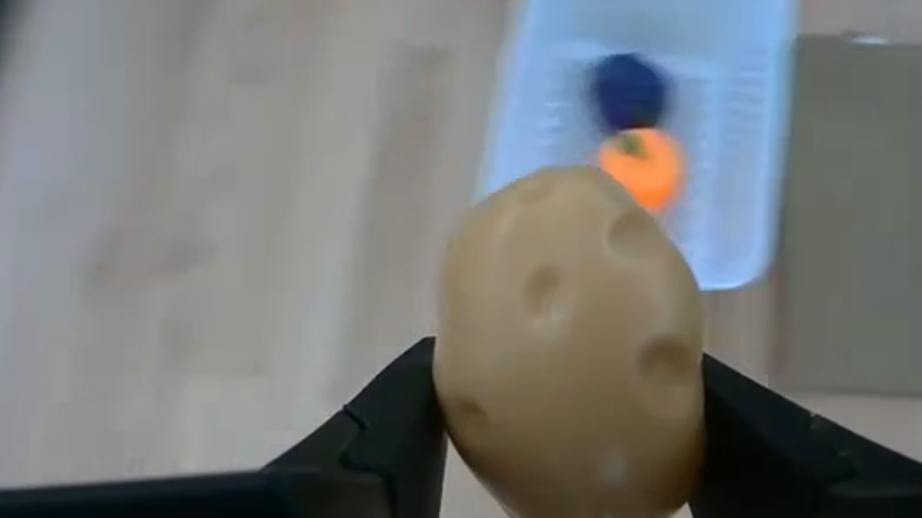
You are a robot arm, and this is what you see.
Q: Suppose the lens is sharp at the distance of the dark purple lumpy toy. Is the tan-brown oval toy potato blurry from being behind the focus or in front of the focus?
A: in front of the focus
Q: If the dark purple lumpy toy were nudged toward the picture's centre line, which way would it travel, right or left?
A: left
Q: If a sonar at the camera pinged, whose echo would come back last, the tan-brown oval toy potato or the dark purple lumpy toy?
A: the dark purple lumpy toy
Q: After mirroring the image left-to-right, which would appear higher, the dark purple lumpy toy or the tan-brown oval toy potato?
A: the dark purple lumpy toy
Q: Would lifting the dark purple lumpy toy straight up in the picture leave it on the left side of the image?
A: no
